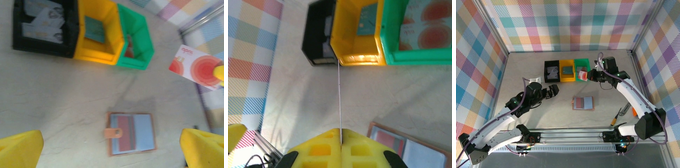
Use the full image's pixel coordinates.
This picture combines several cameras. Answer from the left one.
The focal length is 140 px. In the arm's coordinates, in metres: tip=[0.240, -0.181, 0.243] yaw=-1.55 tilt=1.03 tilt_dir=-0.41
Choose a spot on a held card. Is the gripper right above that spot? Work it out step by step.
Held card: pixel (197, 68)
Spot straight below the gripper: (43, 144)
Offset right in the picture ≈ 0.189 m
Offset up in the picture ≈ 0.120 m
Picture right, in the arm's axes = (cos(yaw), sin(yaw)) = (cos(-1.55), sin(-1.55)) = (0.021, -1.000)
Picture up, in the arm's axes = (-sin(yaw), cos(yaw)) = (1.000, 0.021)
Move = offset right × picture right + offset up × picture up = 0.189 × (0.021, -1.000) + 0.120 × (1.000, 0.021) = (0.124, -0.186) m
New position = tip + move = (0.240, -0.181) + (0.124, -0.186) = (0.364, -0.367) m
Length of the move = √(0.124² + (-0.186)²) = 0.224 m
Lined up (within 0.02 m)? 0.224 ≥ 0.02, so no
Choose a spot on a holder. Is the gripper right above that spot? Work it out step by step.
Holder: pixel (131, 133)
Spot straight below the gripper: (43, 144)
Offset right in the picture ≈ 0.209 m
Offset up in the picture ≈ 0.031 m
Picture right, in the arm's axes = (cos(yaw), sin(yaw)) = (cos(-1.55), sin(-1.55)) = (0.021, -1.000)
Picture up, in the arm's axes = (-sin(yaw), cos(yaw)) = (1.000, 0.021)
Move = offset right × picture right + offset up × picture up = 0.209 × (0.021, -1.000) + 0.031 × (1.000, 0.021) = (0.035, -0.208) m
New position = tip + move = (0.240, -0.181) + (0.035, -0.208) = (0.275, -0.389) m
Length of the move = √(0.035² + (-0.208)²) = 0.211 m
Lined up (within 0.02 m)? 0.211 ≥ 0.02, so no
